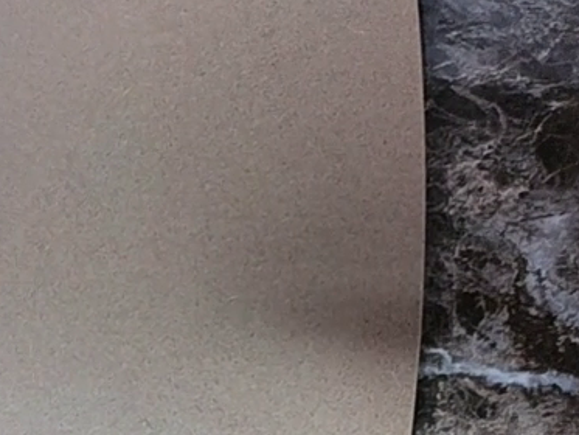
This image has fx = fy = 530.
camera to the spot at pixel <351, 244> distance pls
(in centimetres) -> 14
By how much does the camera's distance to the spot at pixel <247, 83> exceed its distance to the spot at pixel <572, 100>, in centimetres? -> 3
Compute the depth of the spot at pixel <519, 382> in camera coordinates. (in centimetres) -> 12
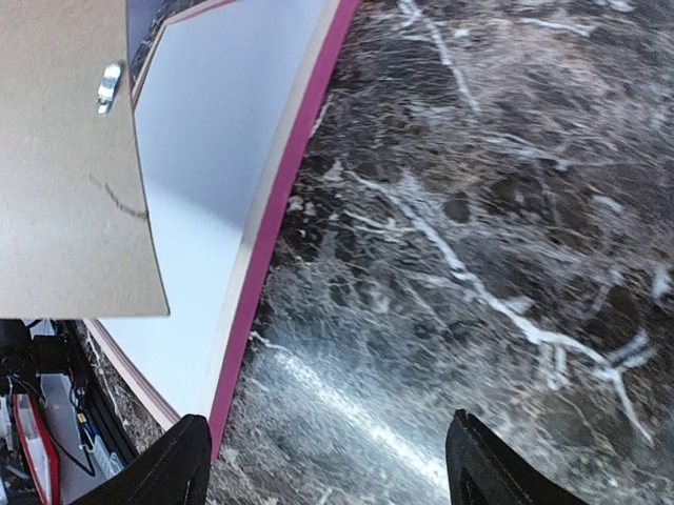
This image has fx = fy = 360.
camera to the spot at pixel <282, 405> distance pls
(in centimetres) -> 23
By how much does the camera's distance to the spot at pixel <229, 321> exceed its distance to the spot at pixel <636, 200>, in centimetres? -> 12
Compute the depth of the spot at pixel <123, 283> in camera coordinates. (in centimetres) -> 17
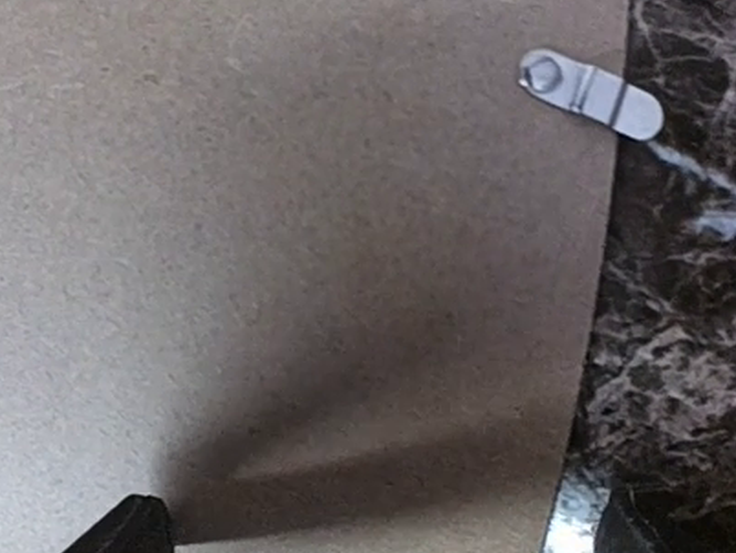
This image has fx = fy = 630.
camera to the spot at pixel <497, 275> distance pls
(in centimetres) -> 10
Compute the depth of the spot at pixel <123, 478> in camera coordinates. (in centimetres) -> 11
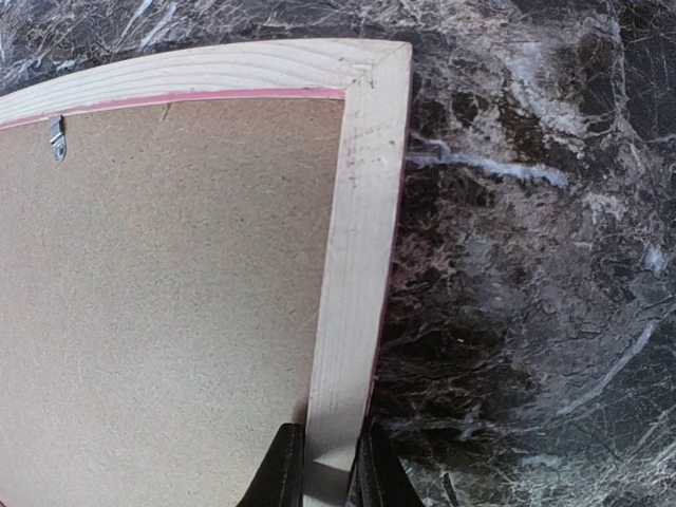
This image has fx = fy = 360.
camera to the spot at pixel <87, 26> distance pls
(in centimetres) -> 12
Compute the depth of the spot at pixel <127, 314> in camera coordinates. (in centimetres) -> 11
